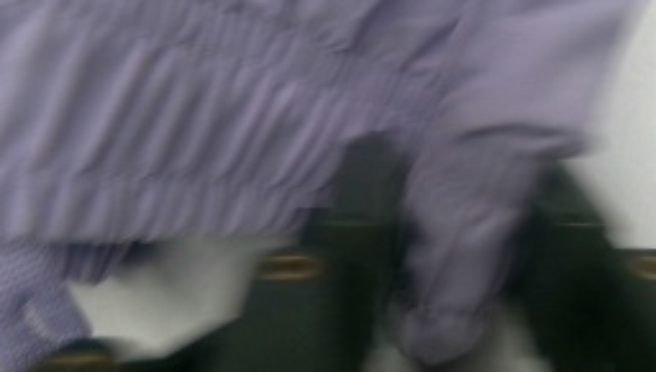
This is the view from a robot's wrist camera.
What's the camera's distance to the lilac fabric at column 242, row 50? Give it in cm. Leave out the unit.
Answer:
8.8
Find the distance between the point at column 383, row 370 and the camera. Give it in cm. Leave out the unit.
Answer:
8.7
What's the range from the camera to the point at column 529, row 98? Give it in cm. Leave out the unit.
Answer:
8.5
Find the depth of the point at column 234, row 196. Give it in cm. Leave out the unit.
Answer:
9.2
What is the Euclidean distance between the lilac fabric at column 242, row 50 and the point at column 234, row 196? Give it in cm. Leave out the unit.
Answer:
2.3
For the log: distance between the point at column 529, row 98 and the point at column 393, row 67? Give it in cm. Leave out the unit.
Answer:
2.4
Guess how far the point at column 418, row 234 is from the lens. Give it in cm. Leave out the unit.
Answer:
8.6
